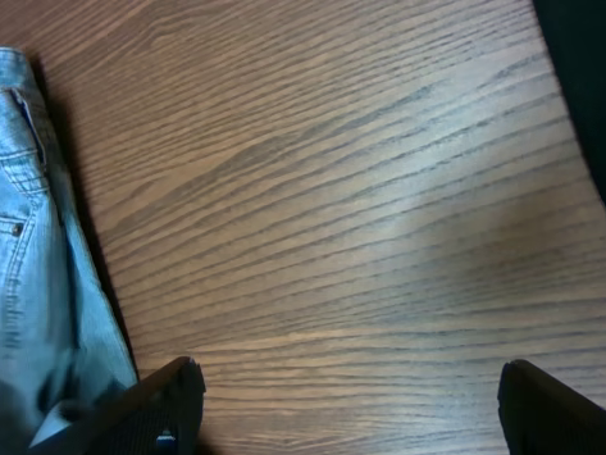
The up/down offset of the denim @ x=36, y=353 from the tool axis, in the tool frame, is 135mm down.
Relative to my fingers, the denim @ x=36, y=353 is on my left.
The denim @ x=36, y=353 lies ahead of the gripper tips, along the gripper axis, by 161mm.
